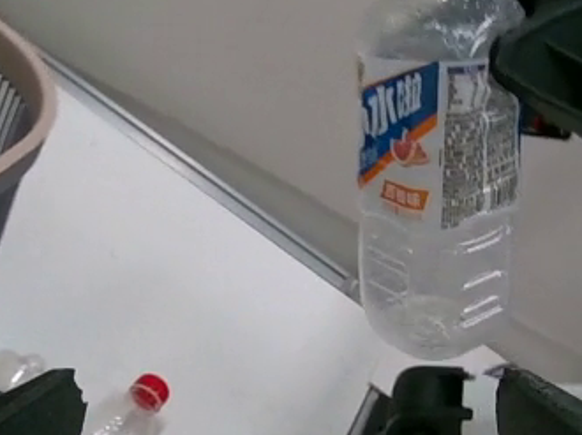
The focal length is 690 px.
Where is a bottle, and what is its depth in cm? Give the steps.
Position in the image: (440, 155)
Endpoints: (362, 120), (517, 124)
Apparent size = √((517 - 362)² + (124 - 120)²) = 155 px
True size ≈ 6.5 cm
Distance from the camera = focal length · true size / apparent size = 690 · 6.5 / 155 = 28.9 cm
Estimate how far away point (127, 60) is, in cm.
89.4
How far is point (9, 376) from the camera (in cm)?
52.0
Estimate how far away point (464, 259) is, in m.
0.29
